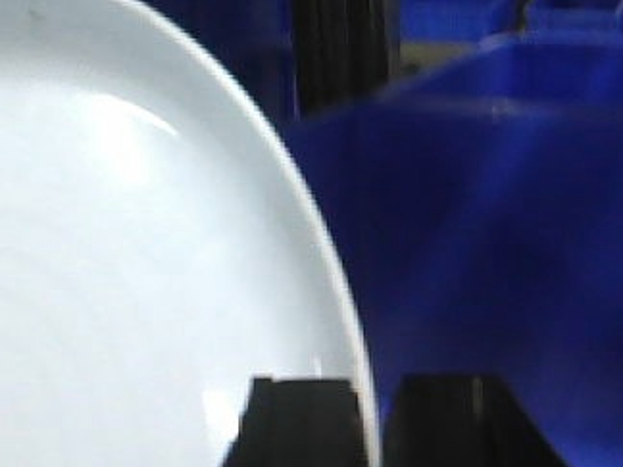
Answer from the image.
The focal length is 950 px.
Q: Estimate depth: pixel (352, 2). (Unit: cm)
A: 86.5 cm
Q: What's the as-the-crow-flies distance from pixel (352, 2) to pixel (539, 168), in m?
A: 0.284 m
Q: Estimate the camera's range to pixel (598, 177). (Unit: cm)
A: 65.5 cm
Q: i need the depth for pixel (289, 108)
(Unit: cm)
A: 105.4 cm
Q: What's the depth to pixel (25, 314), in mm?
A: 169 mm
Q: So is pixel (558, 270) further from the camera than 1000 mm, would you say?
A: nope
